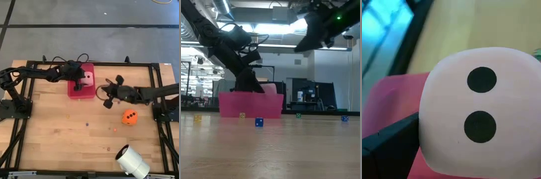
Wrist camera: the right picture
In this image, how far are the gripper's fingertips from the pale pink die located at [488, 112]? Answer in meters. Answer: 0.013
